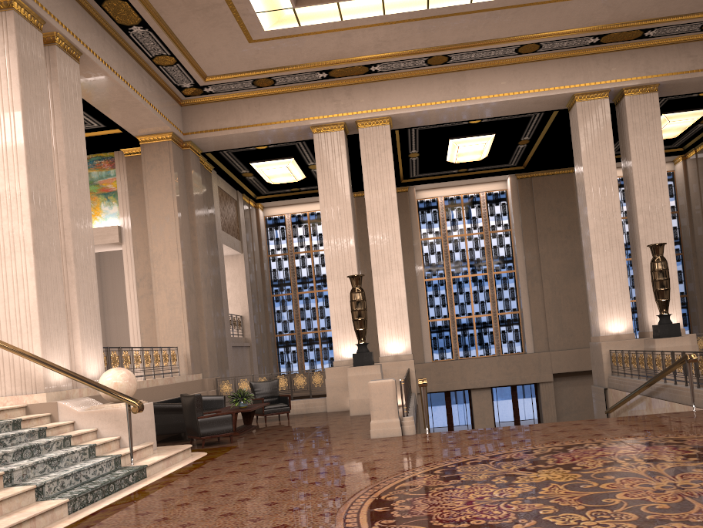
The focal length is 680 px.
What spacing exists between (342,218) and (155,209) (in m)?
4.07

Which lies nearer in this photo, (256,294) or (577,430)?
(577,430)

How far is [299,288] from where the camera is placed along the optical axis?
2265 cm

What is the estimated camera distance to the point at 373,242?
1513cm

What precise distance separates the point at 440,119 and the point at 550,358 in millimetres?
8762

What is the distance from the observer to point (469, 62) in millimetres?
15137

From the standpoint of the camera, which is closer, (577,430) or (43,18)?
(577,430)

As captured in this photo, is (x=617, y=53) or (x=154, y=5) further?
(x=617, y=53)

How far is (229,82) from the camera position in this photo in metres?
15.0

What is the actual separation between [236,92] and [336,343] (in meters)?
6.00

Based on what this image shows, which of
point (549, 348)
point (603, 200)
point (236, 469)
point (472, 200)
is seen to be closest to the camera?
point (236, 469)

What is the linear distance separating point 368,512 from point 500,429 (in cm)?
440

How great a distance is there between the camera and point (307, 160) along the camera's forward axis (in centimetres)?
1871

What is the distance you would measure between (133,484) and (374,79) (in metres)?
10.7

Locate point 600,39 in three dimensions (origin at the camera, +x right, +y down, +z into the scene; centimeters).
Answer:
(518, -463, 1458)

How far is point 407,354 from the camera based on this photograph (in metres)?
14.8

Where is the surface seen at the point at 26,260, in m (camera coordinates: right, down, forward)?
(-4.27, -0.04, 9.04)

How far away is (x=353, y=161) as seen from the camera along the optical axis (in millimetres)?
18629

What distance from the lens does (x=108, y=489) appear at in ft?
22.5

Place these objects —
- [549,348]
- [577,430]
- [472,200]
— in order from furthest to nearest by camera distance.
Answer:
[472,200], [549,348], [577,430]

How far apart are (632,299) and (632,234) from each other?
7267 mm

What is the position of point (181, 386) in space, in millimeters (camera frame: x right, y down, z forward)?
(-3435, 2471, 13575)

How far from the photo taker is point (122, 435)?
339 inches
